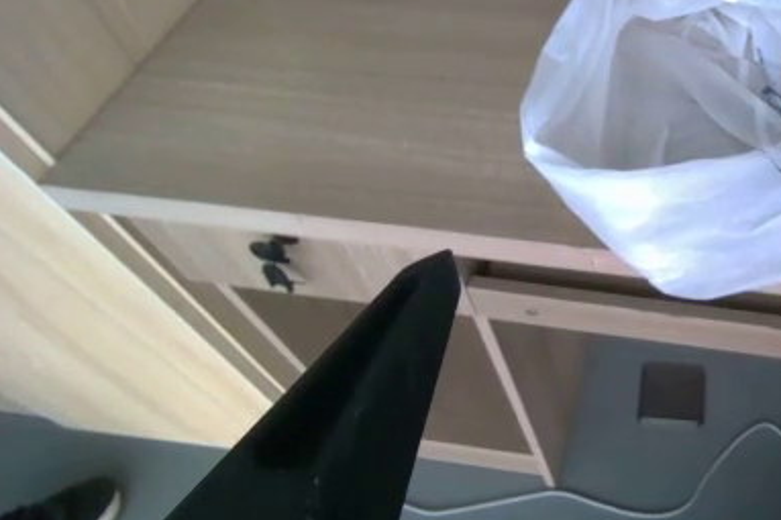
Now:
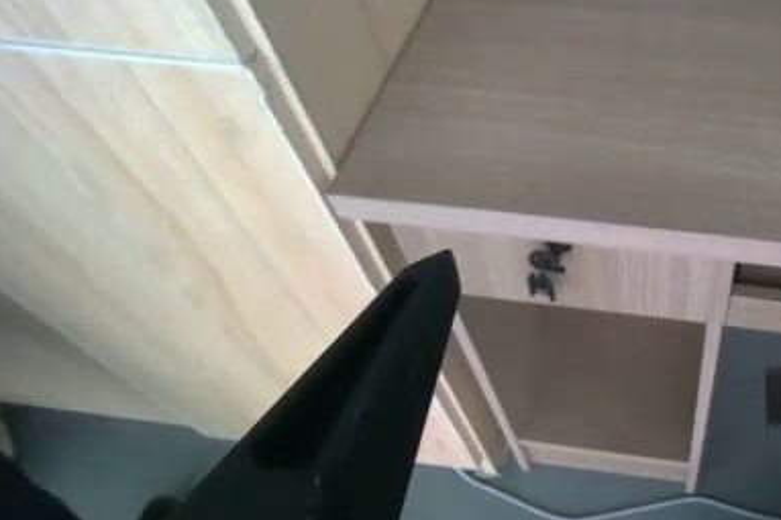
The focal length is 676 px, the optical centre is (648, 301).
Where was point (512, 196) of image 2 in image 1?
[218, 188]
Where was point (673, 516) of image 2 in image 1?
[539, 511]
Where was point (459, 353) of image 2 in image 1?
[276, 344]
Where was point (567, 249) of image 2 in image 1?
[294, 242]
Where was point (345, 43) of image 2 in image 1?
[62, 37]
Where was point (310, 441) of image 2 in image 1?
on the gripper
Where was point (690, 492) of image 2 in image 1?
[550, 486]
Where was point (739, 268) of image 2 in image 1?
[476, 259]
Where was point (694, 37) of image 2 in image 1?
[452, 32]
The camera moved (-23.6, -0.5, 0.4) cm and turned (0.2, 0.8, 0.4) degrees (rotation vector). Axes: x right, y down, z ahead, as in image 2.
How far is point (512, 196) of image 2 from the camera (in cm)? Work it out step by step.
Match in image 1: (218, 188)
Lens distortion: small
With the camera's turn undone = (218, 188) rotated by (-0.2, -0.8, -0.4) degrees = (204, 192)
Disparity in x = 204 − 512 = -308 px
Pixels from centre = 204 − 648 = -444 px
Depth = (focal length × move right − pixels from centre × move ahead) ÷ disparity = (676 × (-23.6) − (-444) × 0.4) ÷ (-308) = (-15953.6 − (-177.6)) ÷ (-308) = -15776 ÷ (-308) = 51.2 cm
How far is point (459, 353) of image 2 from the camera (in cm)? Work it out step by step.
Match in image 1: (276, 344)
Lens distortion: small
With the camera's turn undone = (276, 344) rotated by (-0.2, -0.8, -0.4) degrees = (264, 349)
Disparity in x = 264 − 459 = -195 px
Pixels from centre = 264 − 648 = -384 px
Depth = (focal length × move right − pixels from centre × move ahead) ÷ disparity = (676 × (-23.6) − (-384) × 0.4) ÷ (-195) = (-15953.6 − (-153.6)) ÷ (-195) = -15800 ÷ (-195) = 81.0 cm
